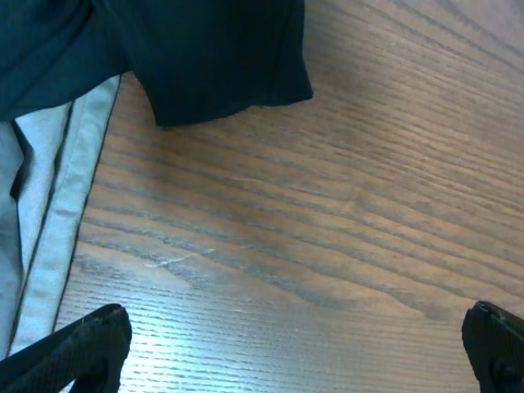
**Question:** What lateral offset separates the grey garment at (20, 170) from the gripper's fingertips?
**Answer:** 133 mm left.

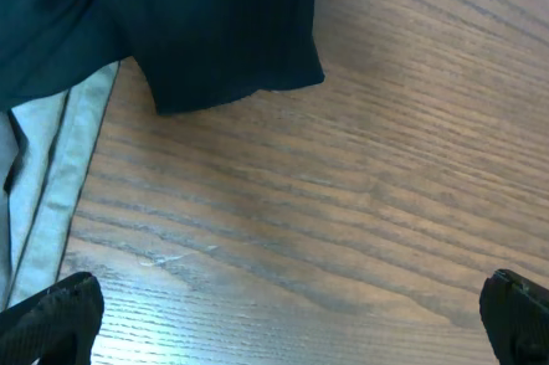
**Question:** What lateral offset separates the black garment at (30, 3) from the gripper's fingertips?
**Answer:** 112 mm left.

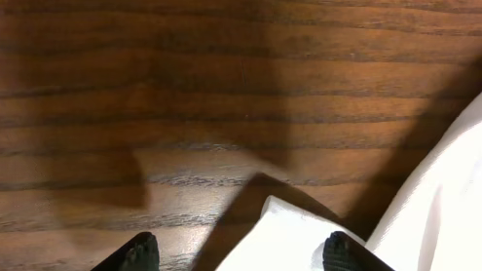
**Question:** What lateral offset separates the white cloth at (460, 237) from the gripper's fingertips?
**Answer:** 95 mm right.

